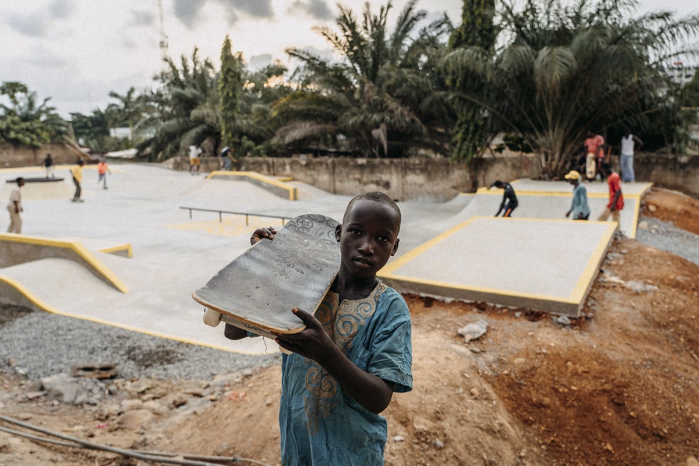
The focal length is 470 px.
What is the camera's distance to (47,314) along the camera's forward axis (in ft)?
20.4

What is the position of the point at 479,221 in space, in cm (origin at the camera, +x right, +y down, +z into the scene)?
(234, -20, 841)

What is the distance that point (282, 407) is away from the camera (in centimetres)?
156

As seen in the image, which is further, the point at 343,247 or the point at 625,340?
the point at 625,340

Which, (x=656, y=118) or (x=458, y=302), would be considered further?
(x=656, y=118)

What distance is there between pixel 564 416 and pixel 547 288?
1864mm

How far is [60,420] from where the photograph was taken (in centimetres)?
381

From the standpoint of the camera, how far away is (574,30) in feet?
40.6

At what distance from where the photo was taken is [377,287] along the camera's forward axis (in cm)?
143

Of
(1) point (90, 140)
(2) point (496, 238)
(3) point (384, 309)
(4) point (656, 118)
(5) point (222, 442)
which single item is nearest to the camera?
(3) point (384, 309)

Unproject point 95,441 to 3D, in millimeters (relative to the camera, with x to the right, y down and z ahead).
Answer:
(-1862, 1525, 3412)

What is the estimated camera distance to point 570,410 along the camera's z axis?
3.52m

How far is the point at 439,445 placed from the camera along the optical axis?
2930 mm

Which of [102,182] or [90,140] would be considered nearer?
[102,182]

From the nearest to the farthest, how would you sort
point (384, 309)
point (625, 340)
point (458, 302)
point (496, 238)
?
1. point (384, 309)
2. point (625, 340)
3. point (458, 302)
4. point (496, 238)

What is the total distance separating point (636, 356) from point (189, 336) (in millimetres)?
4659

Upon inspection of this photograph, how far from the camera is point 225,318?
1.17 meters

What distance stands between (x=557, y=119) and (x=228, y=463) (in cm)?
1234

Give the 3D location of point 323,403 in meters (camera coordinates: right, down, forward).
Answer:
(-0.08, 0.51, 1.40)

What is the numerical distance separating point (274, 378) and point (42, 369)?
2.80 m

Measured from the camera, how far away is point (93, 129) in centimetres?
4422

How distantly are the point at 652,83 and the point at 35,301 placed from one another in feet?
46.9

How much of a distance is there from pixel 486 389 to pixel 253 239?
2564 mm
